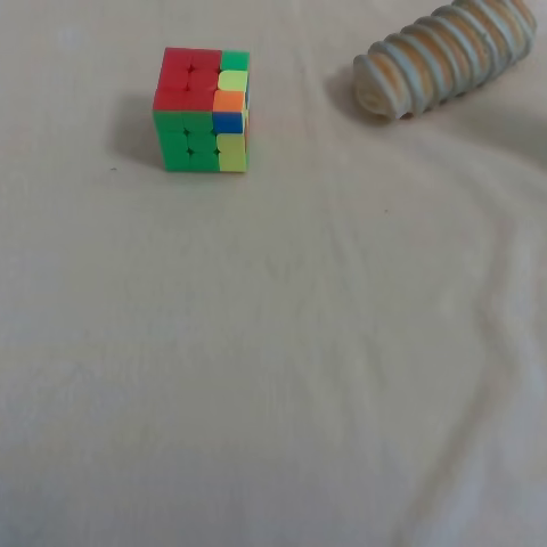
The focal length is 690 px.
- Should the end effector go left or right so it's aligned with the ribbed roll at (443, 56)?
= right
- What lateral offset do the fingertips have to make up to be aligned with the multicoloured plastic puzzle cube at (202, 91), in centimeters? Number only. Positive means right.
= -3.0
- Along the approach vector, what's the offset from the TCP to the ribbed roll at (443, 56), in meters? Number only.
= 0.391
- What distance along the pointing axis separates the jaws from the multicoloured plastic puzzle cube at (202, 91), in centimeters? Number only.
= 33.9
